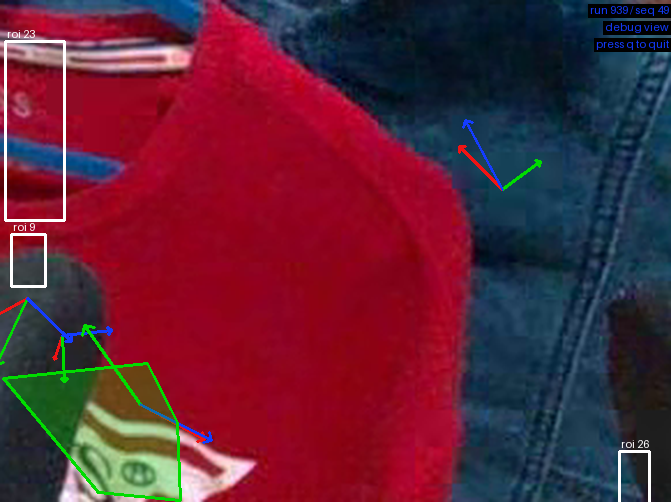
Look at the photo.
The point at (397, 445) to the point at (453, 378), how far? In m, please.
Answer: ~0.026 m
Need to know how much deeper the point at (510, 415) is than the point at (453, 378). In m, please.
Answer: ~0.059 m
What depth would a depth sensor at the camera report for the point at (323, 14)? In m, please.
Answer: ~0.282 m
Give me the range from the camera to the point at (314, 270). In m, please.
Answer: ~0.261 m
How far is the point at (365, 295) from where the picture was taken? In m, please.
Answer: ~0.256 m
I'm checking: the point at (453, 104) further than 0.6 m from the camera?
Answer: no
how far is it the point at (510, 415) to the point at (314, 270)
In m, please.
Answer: ~0.094 m
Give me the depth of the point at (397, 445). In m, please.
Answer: ~0.261 m
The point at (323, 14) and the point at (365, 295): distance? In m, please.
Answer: ~0.088 m
